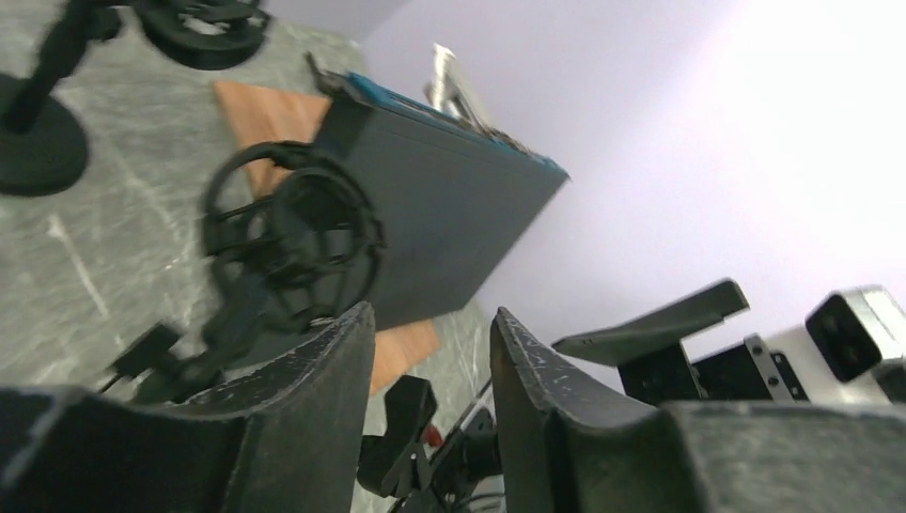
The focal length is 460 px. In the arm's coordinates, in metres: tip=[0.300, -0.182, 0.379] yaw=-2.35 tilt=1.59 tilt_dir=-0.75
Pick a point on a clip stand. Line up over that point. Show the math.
Clip stand: pixel (42, 134)
Spot straight below the gripper: (54, 495)
Gap right in the picture ≈ -0.147 m
Gap up in the picture ≈ 0.248 m
Picture right, in the arm's axes = (cos(yaw), sin(yaw)) = (cos(-2.35), sin(-2.35)) = (-0.703, -0.711)
Picture up, in the arm's axes = (-sin(yaw), cos(yaw)) = (0.711, -0.703)
Move = gap right · picture right + gap up · picture up = -0.147 · (-0.703, -0.711) + 0.248 · (0.711, -0.703) = (0.280, -0.070) m
Goal = tip + move = (0.300, -0.182) + (0.280, -0.070) = (0.580, -0.252) m
Length of the move = √(0.280² + (-0.070)²) = 0.289 m
Lined up before moving (within 0.02 m)? 0.289 ≥ 0.02, so no
